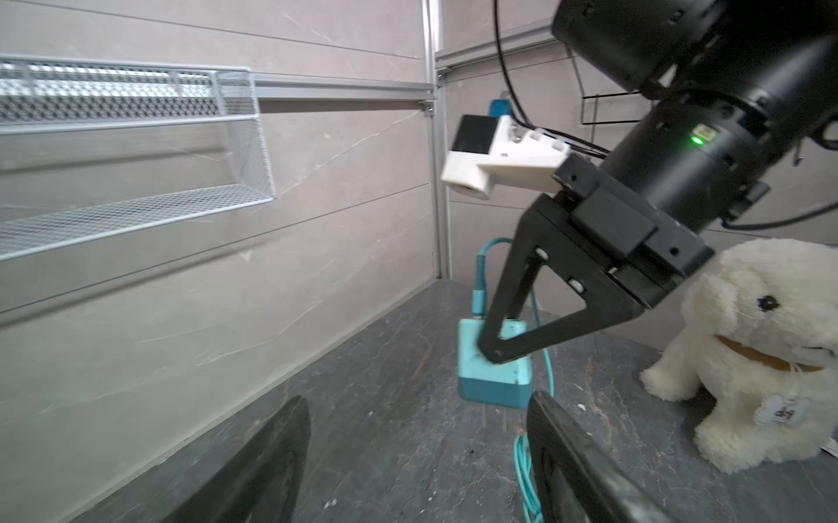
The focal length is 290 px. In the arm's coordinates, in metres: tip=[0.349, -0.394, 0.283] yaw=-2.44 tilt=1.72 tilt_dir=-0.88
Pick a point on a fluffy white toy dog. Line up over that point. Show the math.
Fluffy white toy dog: pixel (747, 352)
Spot straight below the gripper: below the picture
Error right in the picture ≈ 0.330 m
Error up in the picture ≈ 0.180 m
Picture right, in the arm's axes = (cos(yaw), sin(yaw)) = (cos(-2.44), sin(-2.44)) = (-0.764, -0.645)
Picture up, in the arm's axes = (-sin(yaw), cos(yaw)) = (0.645, -0.764)
Move = error right × picture right + error up × picture up = 0.330 × (-0.764, -0.645) + 0.180 × (0.645, -0.764) = (-0.136, -0.350) m
Target = tip + move = (0.349, -0.394) + (-0.136, -0.350) = (0.213, -0.744) m
Distance to move = √((-0.136)² + (-0.350)²) = 0.375 m
Lined up to begin with (within 0.02 m)? 0.375 ≥ 0.02, so no
